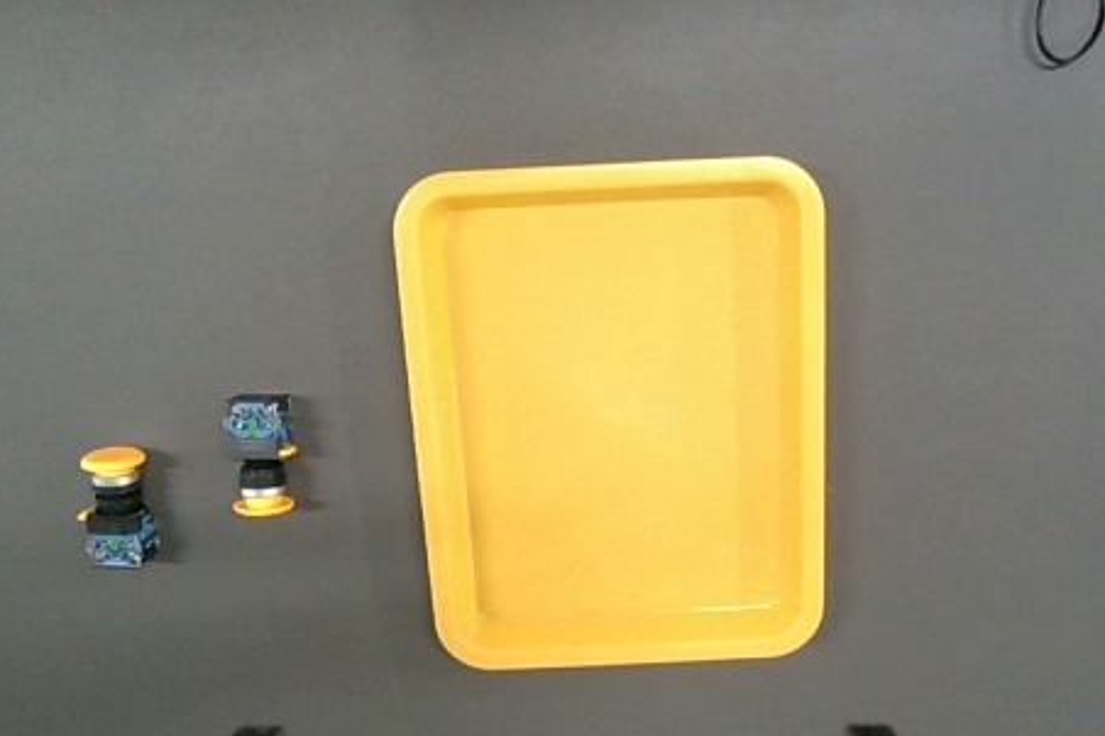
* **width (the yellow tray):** 26.2cm
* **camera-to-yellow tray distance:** 62.2cm
